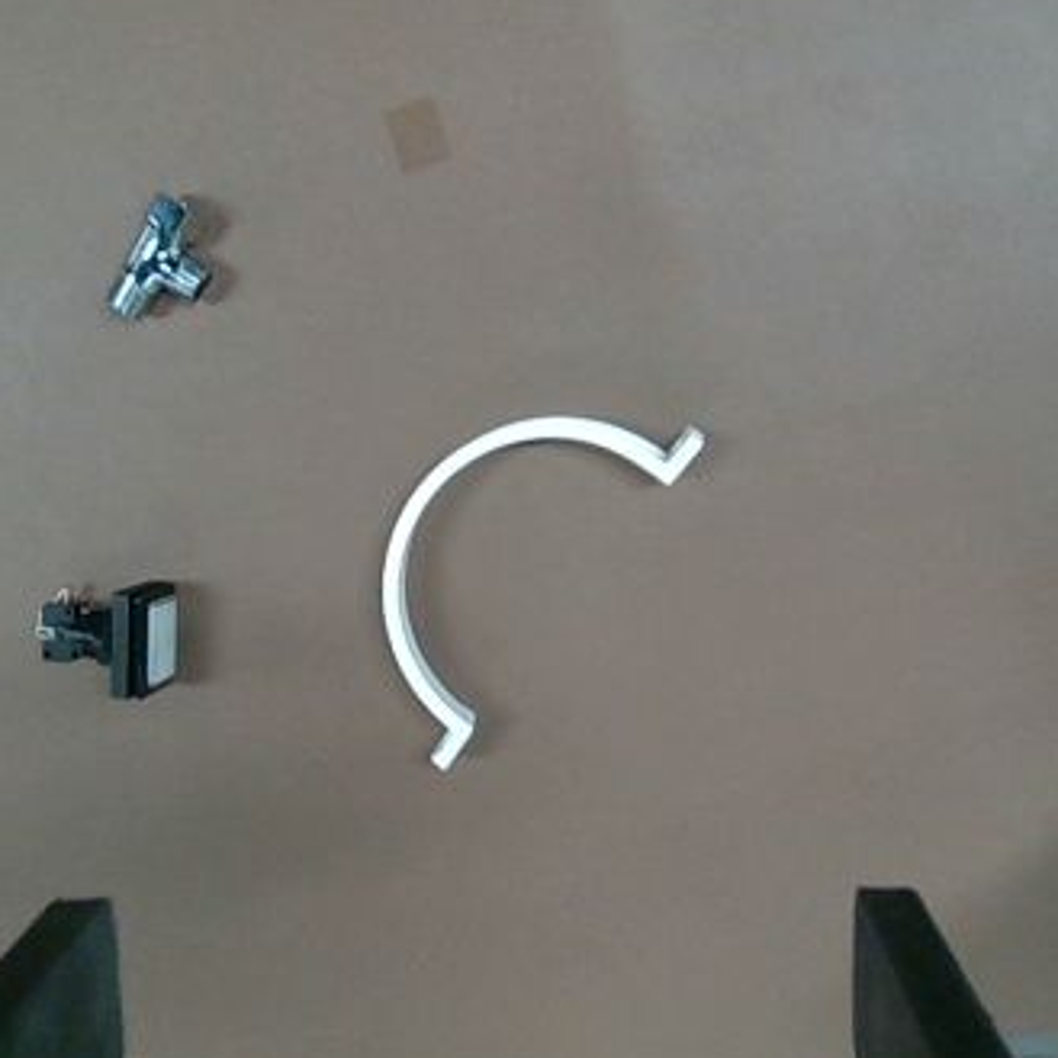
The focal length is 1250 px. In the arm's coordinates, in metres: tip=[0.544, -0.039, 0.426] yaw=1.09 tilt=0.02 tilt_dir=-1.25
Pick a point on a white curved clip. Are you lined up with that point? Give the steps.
White curved clip: pixel (577, 432)
Where the gripper would land: (561, 486)
Offset right in the picture ≈ 0.008 m
Offset up in the picture ≈ 0.027 m
Picture right, in the arm's axes = (cos(yaw), sin(yaw)) = (cos(1.09), sin(1.09)) = (0.462, 0.887)
Picture up, in the arm's axes = (-sin(yaw), cos(yaw)) = (-0.887, 0.462)
Move = offset right × picture right + offset up × picture up = 0.008 × (0.462, 0.887) + 0.027 × (-0.887, 0.462) = (-0.020, 0.020) m
New position = tip + move = (0.544, -0.039) + (-0.020, 0.020) = (0.524, -0.019) m
Distance to move = √((-0.020)² + 0.020²) = 0.028 m
Lined up (within 0.02 m)? 0.028 ≥ 0.02, so no
